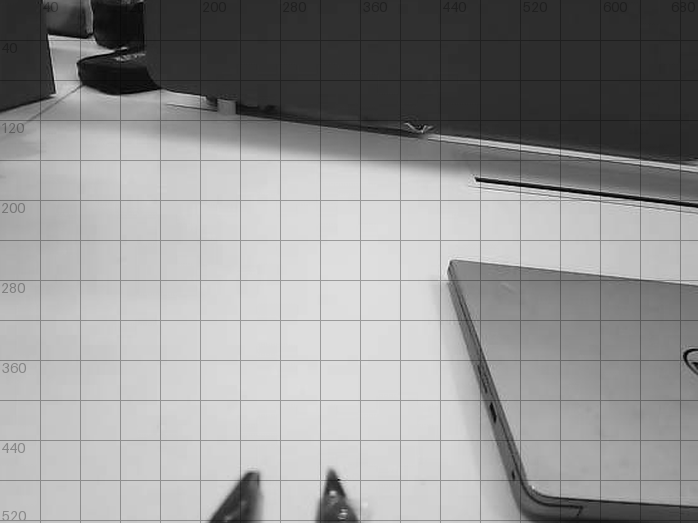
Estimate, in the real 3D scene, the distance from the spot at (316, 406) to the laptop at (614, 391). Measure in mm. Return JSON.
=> {"answer_mm": 182}
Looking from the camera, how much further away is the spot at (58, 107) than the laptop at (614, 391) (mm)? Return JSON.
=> {"answer_mm": 359}
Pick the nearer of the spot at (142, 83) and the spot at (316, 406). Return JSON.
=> {"answer": "spot at (316, 406)"}
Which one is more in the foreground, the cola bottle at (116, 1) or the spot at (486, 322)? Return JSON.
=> {"answer": "spot at (486, 322)"}
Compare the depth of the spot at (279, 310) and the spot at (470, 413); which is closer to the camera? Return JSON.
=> {"answer": "spot at (470, 413)"}
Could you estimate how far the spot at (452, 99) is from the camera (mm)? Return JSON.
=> {"answer_mm": 755}
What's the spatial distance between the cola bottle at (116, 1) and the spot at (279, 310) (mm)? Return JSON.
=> {"answer_mm": 792}
